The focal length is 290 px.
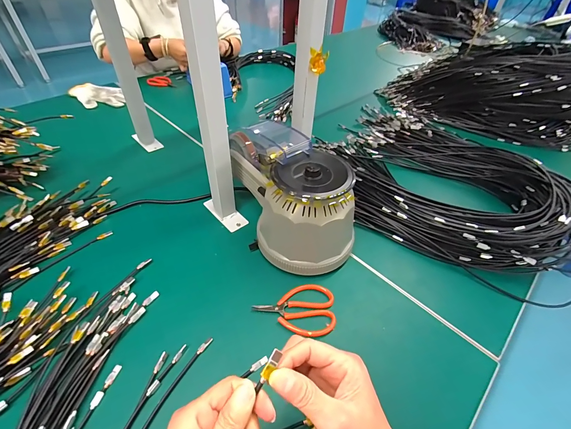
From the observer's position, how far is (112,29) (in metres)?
0.547

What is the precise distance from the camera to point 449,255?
47.4cm

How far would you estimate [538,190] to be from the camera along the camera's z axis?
1.779 ft

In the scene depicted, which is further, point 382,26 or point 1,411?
point 382,26

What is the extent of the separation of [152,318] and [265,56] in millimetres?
1142

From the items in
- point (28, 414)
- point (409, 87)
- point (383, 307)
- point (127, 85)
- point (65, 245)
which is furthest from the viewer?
point (409, 87)

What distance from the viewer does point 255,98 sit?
0.952 metres

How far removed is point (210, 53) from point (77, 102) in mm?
731

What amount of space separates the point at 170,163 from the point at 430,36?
4.907 ft

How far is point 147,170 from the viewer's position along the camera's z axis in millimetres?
671

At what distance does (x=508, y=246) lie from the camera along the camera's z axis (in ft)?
1.463

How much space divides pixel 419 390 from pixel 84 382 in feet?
1.314

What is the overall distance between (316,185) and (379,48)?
1.346m

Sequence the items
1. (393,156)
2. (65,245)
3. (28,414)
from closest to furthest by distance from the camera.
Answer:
(28,414)
(65,245)
(393,156)

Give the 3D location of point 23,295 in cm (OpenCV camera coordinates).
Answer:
(-36.6, 11.3, 40.2)

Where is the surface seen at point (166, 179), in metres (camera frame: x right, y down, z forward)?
(-0.275, -0.082, 0.665)

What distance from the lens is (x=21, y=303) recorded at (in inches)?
15.56

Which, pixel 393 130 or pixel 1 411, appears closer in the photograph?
pixel 1 411

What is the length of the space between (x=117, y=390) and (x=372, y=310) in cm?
34.0

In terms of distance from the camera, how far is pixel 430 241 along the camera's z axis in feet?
1.591

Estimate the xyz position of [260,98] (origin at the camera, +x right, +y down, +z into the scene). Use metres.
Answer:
(-0.082, -0.386, 0.957)

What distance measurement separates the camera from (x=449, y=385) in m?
0.353

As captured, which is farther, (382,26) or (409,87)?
(382,26)
